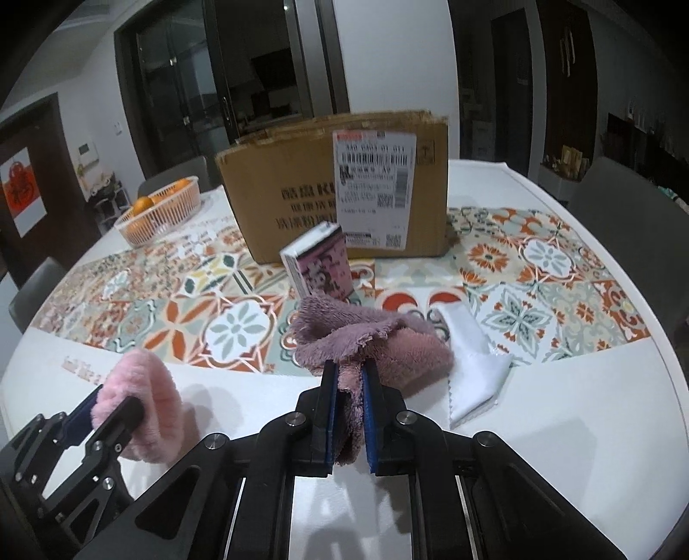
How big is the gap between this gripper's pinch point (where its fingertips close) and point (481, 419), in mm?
105

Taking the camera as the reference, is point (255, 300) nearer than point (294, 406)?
No

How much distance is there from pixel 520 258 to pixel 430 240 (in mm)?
120

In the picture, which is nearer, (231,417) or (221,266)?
(231,417)

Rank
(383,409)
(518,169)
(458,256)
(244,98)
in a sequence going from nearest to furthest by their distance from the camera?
(383,409) < (458,256) < (518,169) < (244,98)

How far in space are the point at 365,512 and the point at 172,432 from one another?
0.441 feet

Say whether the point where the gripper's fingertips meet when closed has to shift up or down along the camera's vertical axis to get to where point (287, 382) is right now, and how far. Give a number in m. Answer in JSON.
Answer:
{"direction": "down", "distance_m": 0.030}

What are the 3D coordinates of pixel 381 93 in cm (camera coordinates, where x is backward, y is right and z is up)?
(-105.8, 17.2, 104.1)

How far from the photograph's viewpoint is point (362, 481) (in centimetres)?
13.6

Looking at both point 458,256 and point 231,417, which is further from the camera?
point 458,256

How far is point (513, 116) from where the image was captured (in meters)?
2.028

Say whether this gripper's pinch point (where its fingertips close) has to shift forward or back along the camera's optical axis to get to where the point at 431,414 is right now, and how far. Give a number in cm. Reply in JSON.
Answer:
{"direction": "forward", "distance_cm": 3.3}

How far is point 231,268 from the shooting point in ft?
1.086

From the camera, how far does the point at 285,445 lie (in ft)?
0.211

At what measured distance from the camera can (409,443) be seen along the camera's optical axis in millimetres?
69

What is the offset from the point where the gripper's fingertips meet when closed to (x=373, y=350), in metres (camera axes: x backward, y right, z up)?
(-0.006, 0.012, 0.009)

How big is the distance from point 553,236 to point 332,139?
1.088 feet

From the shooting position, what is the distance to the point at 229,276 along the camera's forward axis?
0.317m

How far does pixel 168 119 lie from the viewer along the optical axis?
1.227 metres

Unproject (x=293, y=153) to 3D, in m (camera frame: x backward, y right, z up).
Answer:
(-0.216, -0.050, 0.133)

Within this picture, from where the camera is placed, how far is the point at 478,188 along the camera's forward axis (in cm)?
43.3

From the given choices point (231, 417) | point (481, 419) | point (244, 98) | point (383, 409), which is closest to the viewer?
point (383, 409)

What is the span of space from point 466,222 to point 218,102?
5.489ft

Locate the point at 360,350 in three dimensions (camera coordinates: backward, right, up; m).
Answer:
(-0.130, 0.006, -0.026)

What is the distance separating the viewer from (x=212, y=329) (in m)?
0.251

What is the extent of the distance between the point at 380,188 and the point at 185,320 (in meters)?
0.256

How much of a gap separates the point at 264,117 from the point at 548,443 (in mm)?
4078
